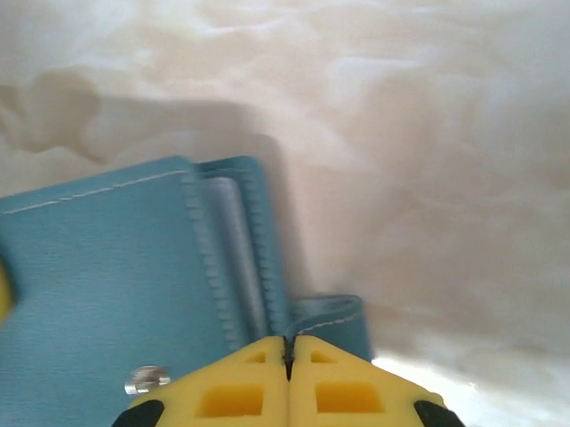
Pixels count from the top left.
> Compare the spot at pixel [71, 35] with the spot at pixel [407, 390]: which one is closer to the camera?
spot at pixel [407, 390]
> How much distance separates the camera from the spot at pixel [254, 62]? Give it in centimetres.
10.5
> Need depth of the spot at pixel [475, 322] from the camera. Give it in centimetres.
10.2
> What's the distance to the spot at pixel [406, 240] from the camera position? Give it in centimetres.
10.3
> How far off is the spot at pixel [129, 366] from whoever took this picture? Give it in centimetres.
10.1
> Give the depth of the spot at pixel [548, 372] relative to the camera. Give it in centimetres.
9.9
